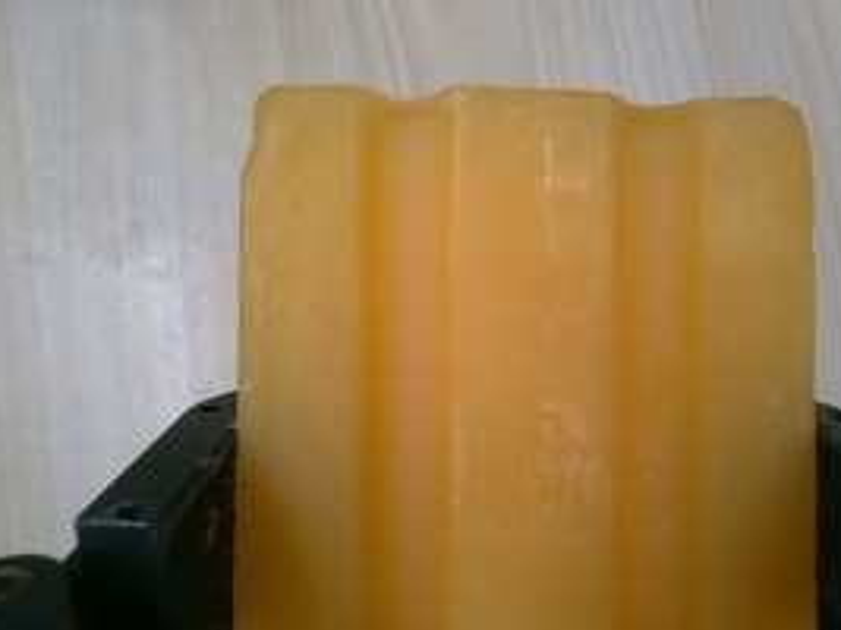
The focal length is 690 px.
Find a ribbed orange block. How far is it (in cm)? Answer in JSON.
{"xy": [524, 590], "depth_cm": 7.7}
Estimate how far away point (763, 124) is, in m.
0.081
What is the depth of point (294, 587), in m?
0.079
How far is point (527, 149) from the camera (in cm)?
7.9
